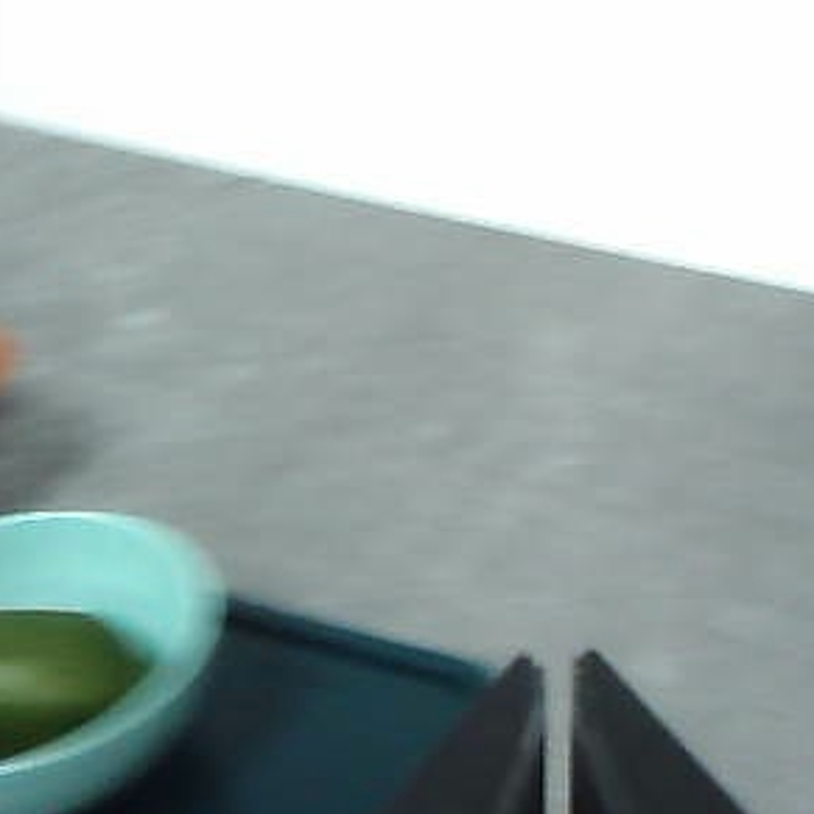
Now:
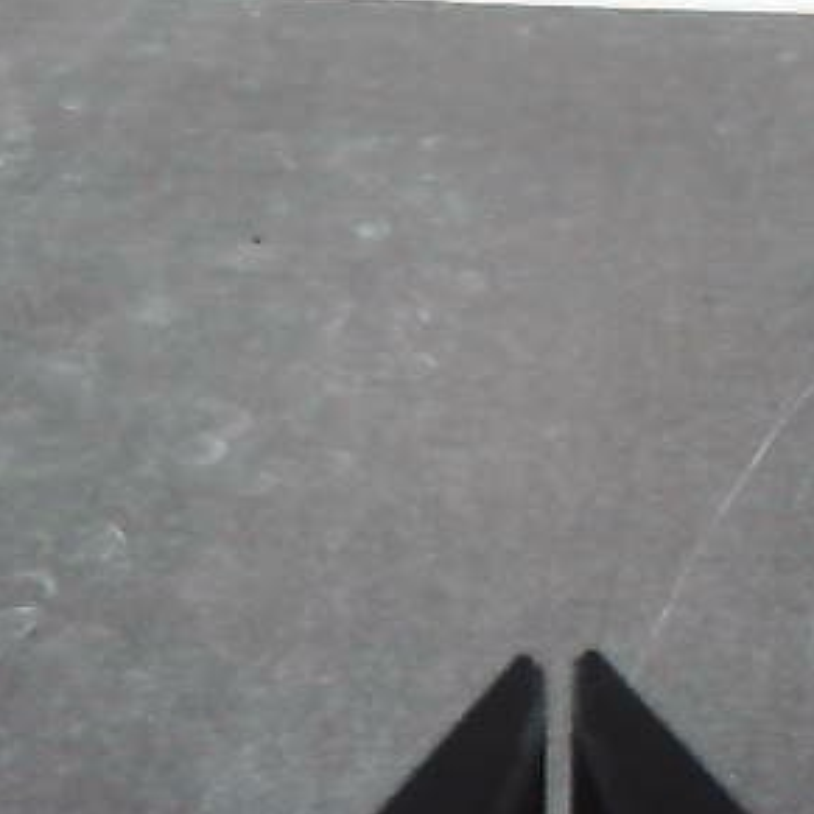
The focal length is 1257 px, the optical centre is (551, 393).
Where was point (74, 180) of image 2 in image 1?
[619, 495]
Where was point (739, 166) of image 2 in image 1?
out of view
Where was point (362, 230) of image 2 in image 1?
out of view
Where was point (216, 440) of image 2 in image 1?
out of view
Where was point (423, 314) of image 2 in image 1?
out of view
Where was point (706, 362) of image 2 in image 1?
out of view
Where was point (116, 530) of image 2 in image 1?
out of view
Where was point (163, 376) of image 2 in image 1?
hidden
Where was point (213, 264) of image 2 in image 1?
[723, 622]
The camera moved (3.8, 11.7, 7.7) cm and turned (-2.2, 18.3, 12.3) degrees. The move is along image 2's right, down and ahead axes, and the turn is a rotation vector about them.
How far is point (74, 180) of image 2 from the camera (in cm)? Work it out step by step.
Match in image 1: (619, 495)
Lens distortion: small
With the camera's turn undone = (619, 495) rotated by (2.2, -18.3, -12.3) degrees = (229, 476)
Shift in y = 476 - 180 = 296 px
Pixels from centre = 476 - 393 = 83 px
Depth = (focal length * move down - pixels from centre * move ahead) / shift = (1257 * 11.7 - 83 * 7.7) / 296 = (14706.9 - 639.1) / 296 = 14067.8 / 296 = 47.5 cm
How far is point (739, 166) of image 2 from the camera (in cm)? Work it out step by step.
Match in image 1: out of view, so can't triangulate
Depth: about 51.5 cm
